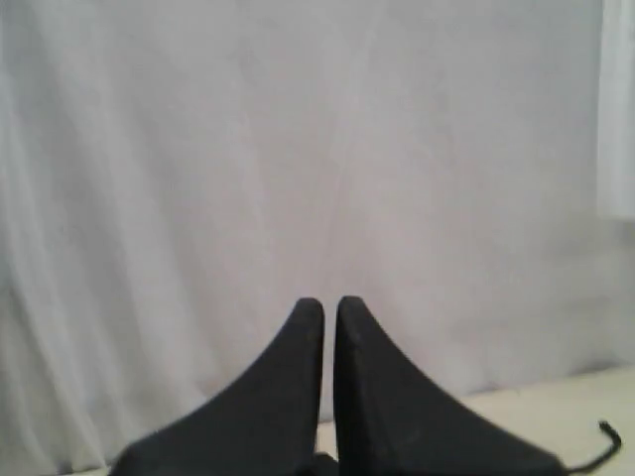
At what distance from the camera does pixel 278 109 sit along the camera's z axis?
2.329 feet

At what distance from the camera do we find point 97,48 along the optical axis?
0.711 metres

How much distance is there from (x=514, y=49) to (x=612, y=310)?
405 mm

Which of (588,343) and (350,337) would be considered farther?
(588,343)

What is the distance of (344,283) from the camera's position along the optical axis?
751mm

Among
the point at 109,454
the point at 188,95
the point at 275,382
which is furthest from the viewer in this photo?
the point at 109,454

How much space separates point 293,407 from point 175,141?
70.7 centimetres

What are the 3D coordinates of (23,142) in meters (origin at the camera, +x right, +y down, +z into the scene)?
(-0.443, -0.115, 0.746)

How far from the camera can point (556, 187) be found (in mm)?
701

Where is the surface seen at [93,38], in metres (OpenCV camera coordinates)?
(-0.320, -0.259, 0.710)

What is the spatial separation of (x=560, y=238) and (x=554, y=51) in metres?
0.261

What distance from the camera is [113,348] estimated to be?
801mm

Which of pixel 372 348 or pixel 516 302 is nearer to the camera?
pixel 372 348

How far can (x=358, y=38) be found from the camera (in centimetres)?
68.1

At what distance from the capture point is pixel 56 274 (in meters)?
0.781

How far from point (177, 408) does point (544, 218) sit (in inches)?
25.45

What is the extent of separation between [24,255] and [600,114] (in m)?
0.864

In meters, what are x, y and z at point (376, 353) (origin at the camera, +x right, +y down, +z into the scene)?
(0.011, 0.024, 0.088)

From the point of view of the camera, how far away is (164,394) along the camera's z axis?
80.8 cm

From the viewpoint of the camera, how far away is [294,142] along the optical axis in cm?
71.7

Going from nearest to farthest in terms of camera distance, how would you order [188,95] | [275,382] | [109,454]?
[275,382] < [188,95] < [109,454]

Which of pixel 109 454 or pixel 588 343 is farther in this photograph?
pixel 109 454

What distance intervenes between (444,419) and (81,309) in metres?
0.835
